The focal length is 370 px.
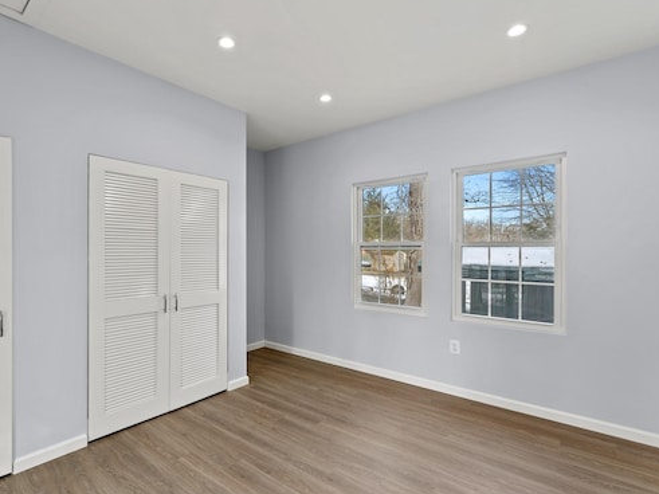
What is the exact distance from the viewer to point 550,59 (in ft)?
9.54

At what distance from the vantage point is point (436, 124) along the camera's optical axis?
12.2 ft

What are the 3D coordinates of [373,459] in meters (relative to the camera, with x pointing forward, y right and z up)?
(2.45, 0.27, -1.39)

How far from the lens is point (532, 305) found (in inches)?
130

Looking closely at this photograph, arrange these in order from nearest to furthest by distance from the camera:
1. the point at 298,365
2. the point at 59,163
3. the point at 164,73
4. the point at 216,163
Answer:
the point at 59,163
the point at 164,73
the point at 216,163
the point at 298,365

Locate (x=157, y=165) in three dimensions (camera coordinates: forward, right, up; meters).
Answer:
(2.85, -1.41, 0.66)

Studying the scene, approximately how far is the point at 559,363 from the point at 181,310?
3085 millimetres

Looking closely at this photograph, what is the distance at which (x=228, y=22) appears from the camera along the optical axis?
222cm

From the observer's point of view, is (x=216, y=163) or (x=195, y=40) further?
(x=216, y=163)

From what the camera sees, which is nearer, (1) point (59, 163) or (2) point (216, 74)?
(1) point (59, 163)

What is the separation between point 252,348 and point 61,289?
302cm

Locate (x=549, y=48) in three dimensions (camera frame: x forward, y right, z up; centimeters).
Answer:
(275, 151, 138)

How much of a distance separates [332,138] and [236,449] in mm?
3424

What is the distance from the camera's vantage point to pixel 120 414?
2.58 metres

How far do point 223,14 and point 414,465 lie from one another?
303cm

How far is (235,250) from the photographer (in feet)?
11.7

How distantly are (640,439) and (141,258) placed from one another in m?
3.86

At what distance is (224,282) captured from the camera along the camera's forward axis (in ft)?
11.3

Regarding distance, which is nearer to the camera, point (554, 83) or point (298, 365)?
point (554, 83)

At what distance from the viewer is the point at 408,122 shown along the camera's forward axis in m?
3.89

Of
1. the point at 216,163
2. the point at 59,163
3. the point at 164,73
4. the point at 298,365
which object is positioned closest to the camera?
the point at 59,163

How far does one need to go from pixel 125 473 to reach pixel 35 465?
23.2 inches

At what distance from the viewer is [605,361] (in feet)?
9.70
